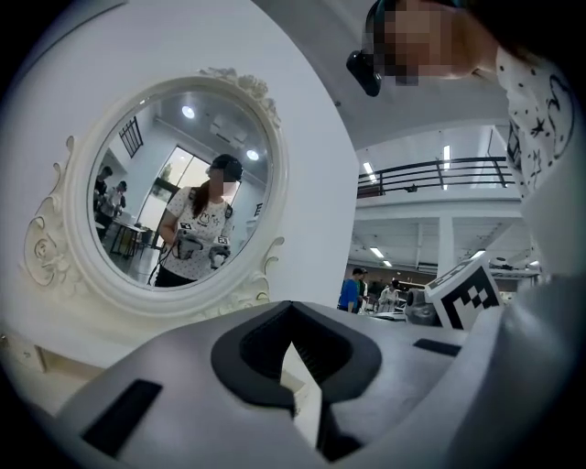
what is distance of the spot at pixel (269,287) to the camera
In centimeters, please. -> Its depth is about 40.8 cm.
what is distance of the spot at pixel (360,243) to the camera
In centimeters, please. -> Its depth is about 457.1 cm.
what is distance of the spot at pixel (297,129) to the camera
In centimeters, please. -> Its depth is about 47.1 cm.
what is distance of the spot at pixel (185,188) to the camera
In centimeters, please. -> Its depth is about 27.2 cm.
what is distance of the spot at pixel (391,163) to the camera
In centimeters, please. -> Its depth is about 367.6 cm.
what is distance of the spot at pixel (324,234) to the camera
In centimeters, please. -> Its depth is about 62.7 cm.
